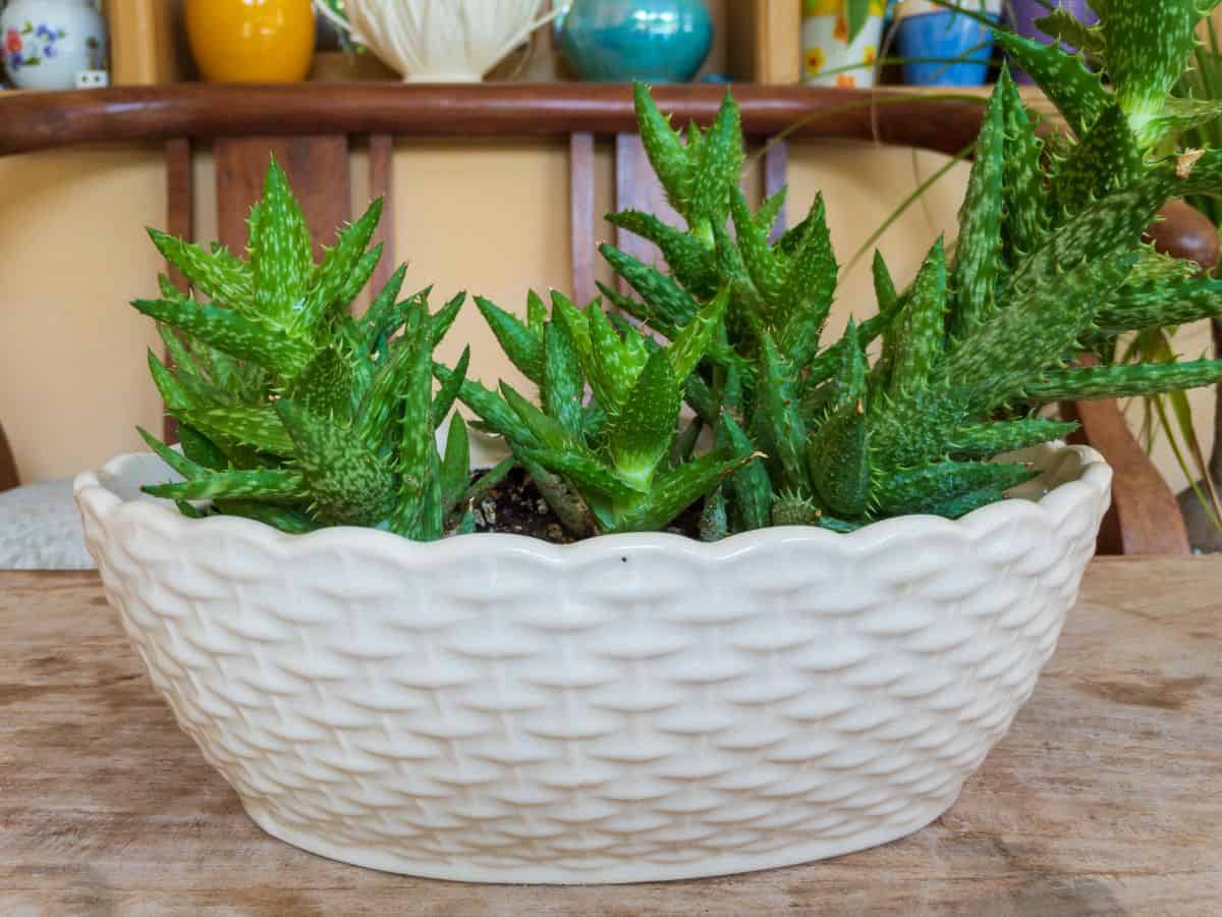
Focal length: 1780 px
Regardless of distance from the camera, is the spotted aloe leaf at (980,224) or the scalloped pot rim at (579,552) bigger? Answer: the scalloped pot rim
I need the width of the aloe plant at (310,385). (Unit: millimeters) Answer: about 93 mm
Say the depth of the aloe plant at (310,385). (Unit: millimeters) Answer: about 468 mm
